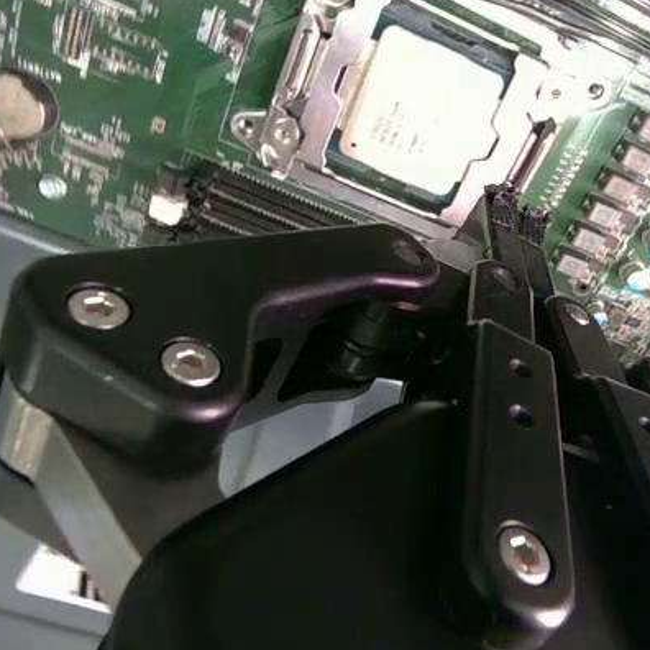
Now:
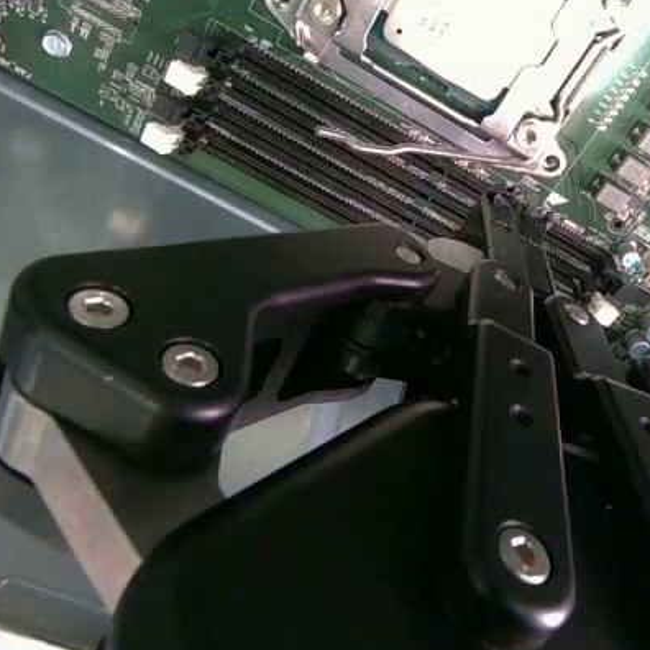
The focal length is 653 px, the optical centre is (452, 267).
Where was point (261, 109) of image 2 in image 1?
[240, 223]
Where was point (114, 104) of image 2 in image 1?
[109, 232]
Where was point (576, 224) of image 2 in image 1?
hidden
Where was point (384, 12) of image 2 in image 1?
[338, 130]
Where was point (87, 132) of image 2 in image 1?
hidden
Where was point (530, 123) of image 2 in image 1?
hidden
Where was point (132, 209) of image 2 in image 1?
hidden
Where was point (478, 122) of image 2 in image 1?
[437, 214]
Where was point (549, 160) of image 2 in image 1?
hidden
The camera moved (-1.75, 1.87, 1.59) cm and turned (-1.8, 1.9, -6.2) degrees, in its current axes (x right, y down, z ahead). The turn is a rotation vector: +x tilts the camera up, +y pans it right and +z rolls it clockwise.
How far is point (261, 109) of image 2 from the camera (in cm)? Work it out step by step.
In image 1: (240, 223)
Lens distortion: small
Corrected for the turn = (240, 223) rotated by (1.8, -1.9, 6.2) degrees = (222, 178)
Parallax in y = 178 - 109 = 69 px
Pixels from centre = 178 - 267 = -89 px
Depth = (focal length * move down - pixels from centre * move ahead) / parallax = (653 * 1.87 - (-89) * 1.59) / 69 = (1221.11 - (-141.51)) / 69 = 1362.62 / 69 = 19.7 cm
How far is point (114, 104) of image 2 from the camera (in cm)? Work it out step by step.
In image 1: (109, 232)
Lens distortion: small
Corrected for the turn = (109, 232) rotated by (1.8, -1.9, 6.2) degrees = (87, 172)
Parallax in y = 172 - 104 = 68 px
Pixels from centre = 172 - 267 = -95 px
Depth = (focal length * move down - pixels from centre * move ahead) / parallax = (653 * 1.87 - (-95) * 1.59) / 68 = (1221.11 - (-151.05)) / 68 = 1372.16 / 68 = 20.2 cm
